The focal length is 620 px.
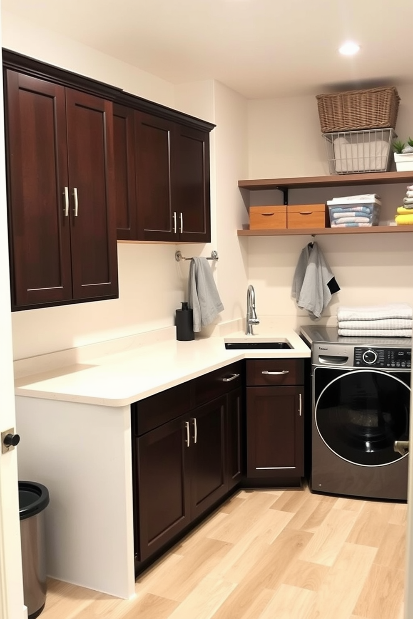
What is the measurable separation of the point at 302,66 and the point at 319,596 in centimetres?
273

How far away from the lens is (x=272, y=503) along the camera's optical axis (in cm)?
342

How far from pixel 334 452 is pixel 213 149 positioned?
1947 millimetres

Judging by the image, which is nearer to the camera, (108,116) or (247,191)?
(108,116)

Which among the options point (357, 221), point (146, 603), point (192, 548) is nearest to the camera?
point (146, 603)

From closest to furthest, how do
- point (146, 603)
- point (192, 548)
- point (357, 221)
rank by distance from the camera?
point (146, 603), point (192, 548), point (357, 221)

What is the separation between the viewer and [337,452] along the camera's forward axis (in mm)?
3492

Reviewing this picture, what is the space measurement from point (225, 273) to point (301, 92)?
1287 mm

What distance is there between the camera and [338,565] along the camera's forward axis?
9.05 feet

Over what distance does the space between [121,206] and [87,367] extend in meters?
0.80

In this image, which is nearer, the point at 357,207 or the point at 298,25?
the point at 298,25

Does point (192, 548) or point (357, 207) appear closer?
point (192, 548)

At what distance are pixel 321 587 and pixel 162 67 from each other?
9.24 feet

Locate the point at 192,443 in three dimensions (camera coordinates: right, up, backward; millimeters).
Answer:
(-67, -648, -2980)

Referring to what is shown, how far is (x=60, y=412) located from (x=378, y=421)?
181 cm

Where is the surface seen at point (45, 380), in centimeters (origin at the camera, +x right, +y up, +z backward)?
(-71, -31, -273)

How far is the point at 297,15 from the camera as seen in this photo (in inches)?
109

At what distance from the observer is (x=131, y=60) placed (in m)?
3.40

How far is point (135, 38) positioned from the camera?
3.04 meters

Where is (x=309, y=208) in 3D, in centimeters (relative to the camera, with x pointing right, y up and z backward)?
(66, 64, -394)

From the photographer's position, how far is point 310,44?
3146 millimetres

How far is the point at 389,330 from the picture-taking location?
3705mm

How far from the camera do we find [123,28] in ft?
9.53
